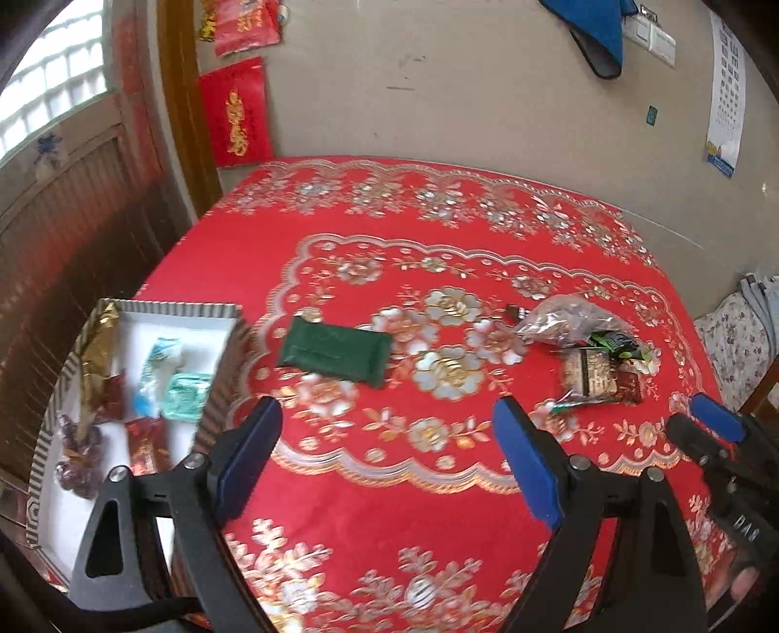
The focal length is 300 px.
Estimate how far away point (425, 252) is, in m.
0.350
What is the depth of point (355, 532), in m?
0.164
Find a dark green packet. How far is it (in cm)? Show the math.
Position in the image: (353, 354)
Opposite edges: (285, 339), (388, 362)
Size in the image = √((388 - 285)² + (362 - 339)²) = 106 px
True size ≈ 9.3 cm
Depth = focal length × true size / size in the image = 300 × 9.3 / 106 = 26.3 cm
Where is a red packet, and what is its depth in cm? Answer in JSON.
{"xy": [233, 91], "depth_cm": 44.1}
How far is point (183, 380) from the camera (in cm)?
20.6
